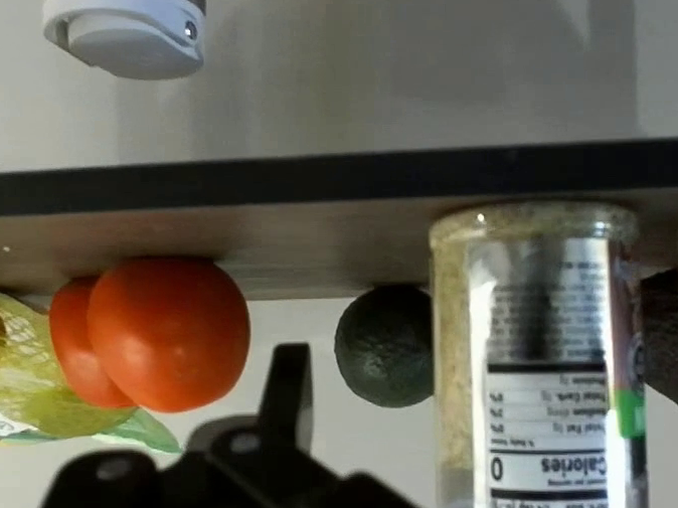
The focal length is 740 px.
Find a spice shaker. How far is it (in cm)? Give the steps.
Location: (537, 313)
Edge pixels: (435, 371), (641, 365)
Span in pixels = sqrt((641 - 435)^2 + (371 - 365)^2) = 206 px
Actual span: about 5.0 cm
Depth = focal length * actual span / span in pixels = 740 * 5.0 / 206 = 18.0 cm
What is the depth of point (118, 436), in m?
0.46
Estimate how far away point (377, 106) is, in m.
0.60
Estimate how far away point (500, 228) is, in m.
0.18
